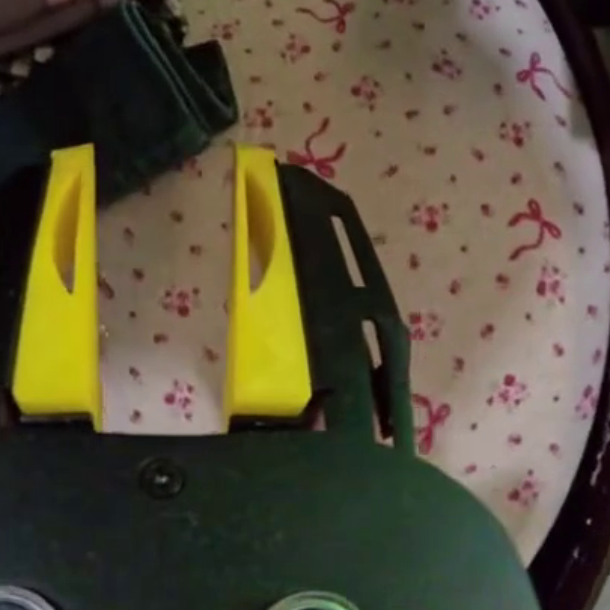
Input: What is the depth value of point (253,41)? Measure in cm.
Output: 18.9cm
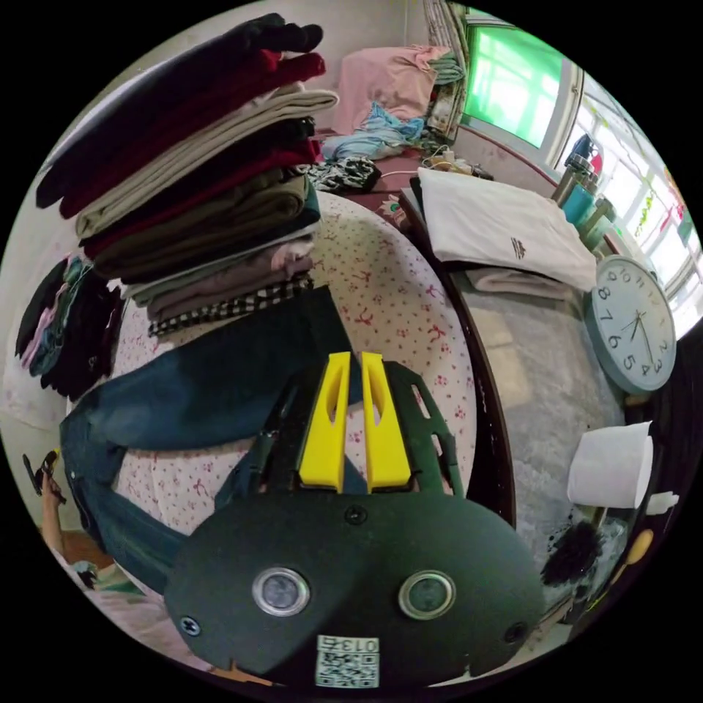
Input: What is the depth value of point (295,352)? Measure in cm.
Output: 26.3cm
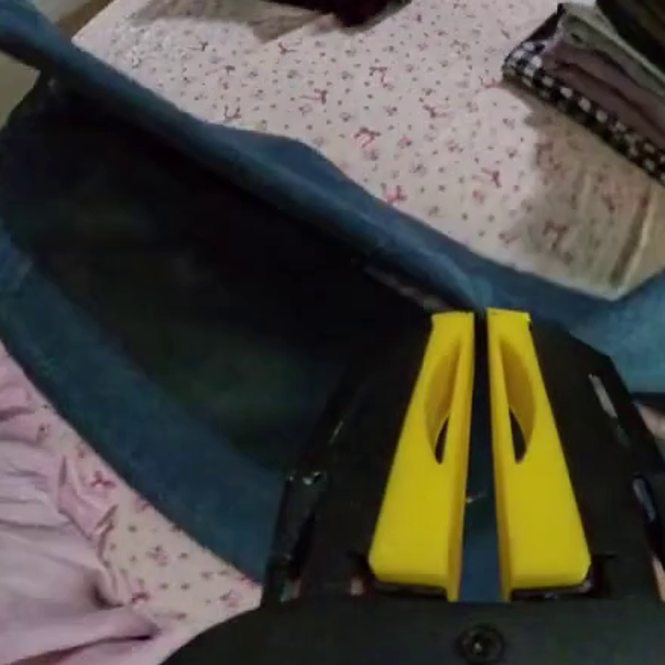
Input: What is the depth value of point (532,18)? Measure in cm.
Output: 44.3cm
